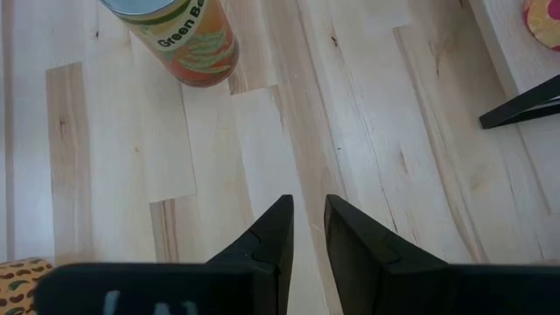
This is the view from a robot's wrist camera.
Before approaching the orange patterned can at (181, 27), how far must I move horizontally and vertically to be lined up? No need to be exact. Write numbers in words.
Left by eight centimetres; up by seven centimetres.

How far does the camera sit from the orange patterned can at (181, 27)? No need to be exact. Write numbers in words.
Eighteen centimetres.

